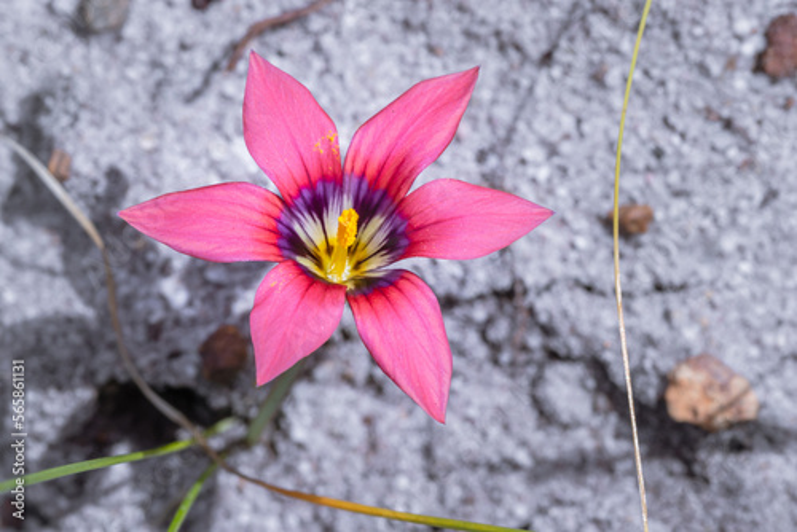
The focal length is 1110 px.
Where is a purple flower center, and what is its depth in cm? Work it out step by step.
Location: (343, 231)
Endpoints: (278, 222), (408, 241)
Size in the image = sqrt((408 - 278)^2 + (241 - 222)^2) = 131 px
Real size ≈ 1.2 cm
Distance from the camera = focal length * real size / size in the image = 1110 * 1.2 / 131 = 10.2 cm
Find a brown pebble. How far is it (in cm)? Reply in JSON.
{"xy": [710, 394], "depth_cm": 11.2}
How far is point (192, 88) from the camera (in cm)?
12.0
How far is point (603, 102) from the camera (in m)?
0.120
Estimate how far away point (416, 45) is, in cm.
12.2
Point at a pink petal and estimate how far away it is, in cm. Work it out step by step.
Location: (214, 222)
Endpoints: (120, 215), (276, 226)
Size in the image = sqrt((276 - 120)^2 + (226 - 215)^2) = 156 px
Real size ≈ 1.2 cm
Distance from the camera = focal length * real size / size in the image = 1110 * 1.2 / 156 = 8.5 cm
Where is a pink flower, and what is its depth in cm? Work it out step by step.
Location: (346, 225)
Endpoints: (120, 212), (518, 238)
Size in the image = sqrt((518 - 120)^2 + (238 - 212)^2) = 399 px
Real size ≈ 3.3 cm
Distance from the camera = focal length * real size / size in the image = 1110 * 3.3 / 399 = 9.2 cm
